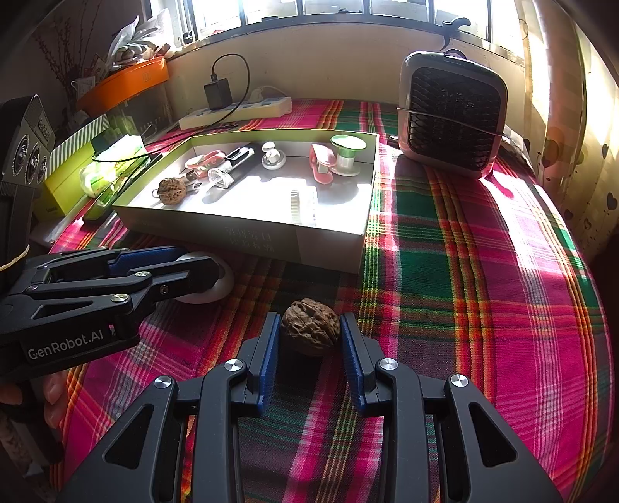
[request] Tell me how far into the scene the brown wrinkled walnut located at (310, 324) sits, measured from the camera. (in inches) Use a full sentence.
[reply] From the viewpoint of this photo, the brown wrinkled walnut located at (310, 324) is 4.2 in away.
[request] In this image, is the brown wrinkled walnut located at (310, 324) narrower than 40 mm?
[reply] Yes.
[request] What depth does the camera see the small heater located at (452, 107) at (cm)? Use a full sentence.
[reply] From the viewpoint of this photo, the small heater located at (452, 107) is 16.3 cm away.
